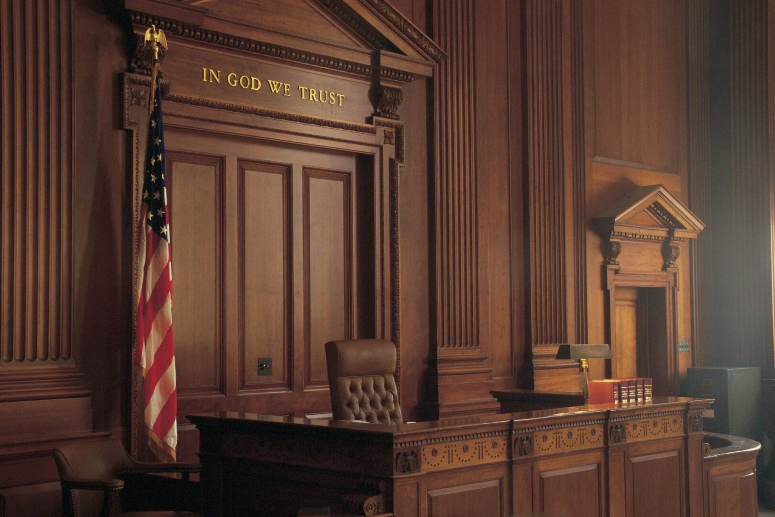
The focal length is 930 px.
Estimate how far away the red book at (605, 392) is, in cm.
570.3
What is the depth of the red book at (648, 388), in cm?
586.3
